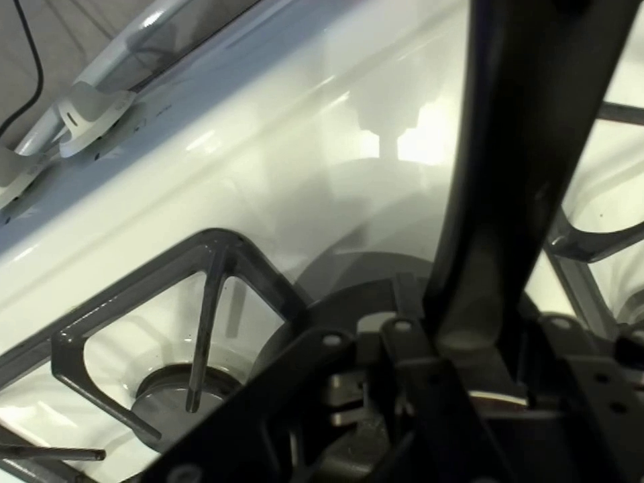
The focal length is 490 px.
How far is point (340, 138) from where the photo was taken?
0.249 m

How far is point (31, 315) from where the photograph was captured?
12.30 inches

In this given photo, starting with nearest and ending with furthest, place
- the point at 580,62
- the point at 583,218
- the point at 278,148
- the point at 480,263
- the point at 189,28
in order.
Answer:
the point at 580,62 < the point at 480,263 < the point at 278,148 < the point at 583,218 < the point at 189,28

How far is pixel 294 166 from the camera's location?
25.8 centimetres

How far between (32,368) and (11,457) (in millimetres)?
62

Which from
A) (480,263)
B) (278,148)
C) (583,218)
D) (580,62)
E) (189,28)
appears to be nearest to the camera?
(580,62)

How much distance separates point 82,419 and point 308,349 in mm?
338

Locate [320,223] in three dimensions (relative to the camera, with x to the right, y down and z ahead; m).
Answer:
(0.000, -0.010, 0.277)

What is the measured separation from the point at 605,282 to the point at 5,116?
54.74 inches

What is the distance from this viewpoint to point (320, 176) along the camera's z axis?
26.1cm

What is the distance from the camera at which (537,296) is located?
1.000 ft

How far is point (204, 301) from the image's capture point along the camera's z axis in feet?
0.912

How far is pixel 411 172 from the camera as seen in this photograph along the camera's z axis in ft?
0.852

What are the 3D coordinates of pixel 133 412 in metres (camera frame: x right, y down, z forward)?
(-0.131, 0.119, 0.355)

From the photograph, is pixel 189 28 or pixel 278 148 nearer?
pixel 278 148

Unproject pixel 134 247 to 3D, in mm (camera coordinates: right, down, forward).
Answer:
(-104, 4, 286)

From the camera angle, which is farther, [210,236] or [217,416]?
[210,236]

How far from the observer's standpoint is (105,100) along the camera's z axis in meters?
0.309

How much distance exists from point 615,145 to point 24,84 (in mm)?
1324

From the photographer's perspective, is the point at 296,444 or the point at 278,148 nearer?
the point at 296,444

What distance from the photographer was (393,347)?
117mm

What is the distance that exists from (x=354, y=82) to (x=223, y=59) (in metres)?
0.090

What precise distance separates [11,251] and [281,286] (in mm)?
149
